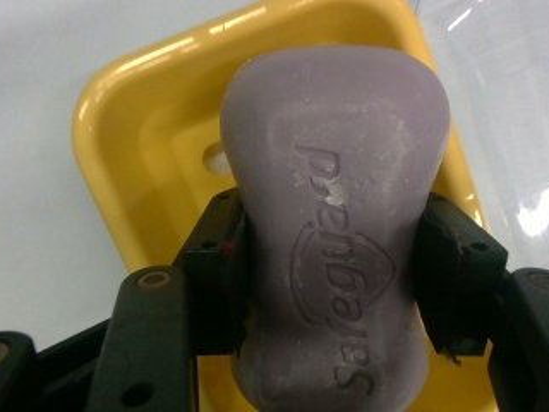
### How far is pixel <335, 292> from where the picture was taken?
68 mm.

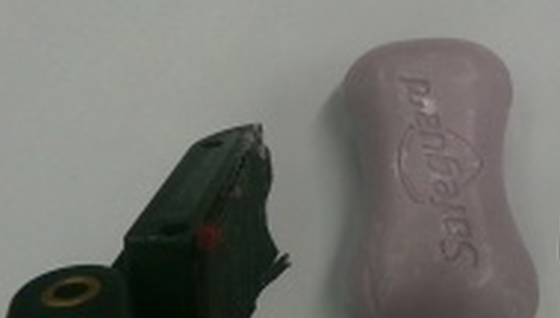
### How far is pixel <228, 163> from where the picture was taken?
93 mm.

